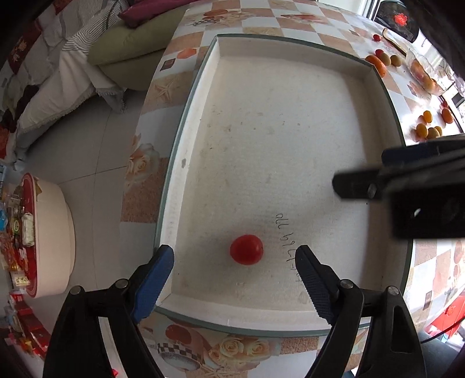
Query: is the red tomato @ (246, 249) more than 40 millimetres across
Answer yes or no.
Result: No
Query: Compared to the red tomato @ (246, 249), is the white foam tray @ (186, 151) down or up on screen?
Result: Up
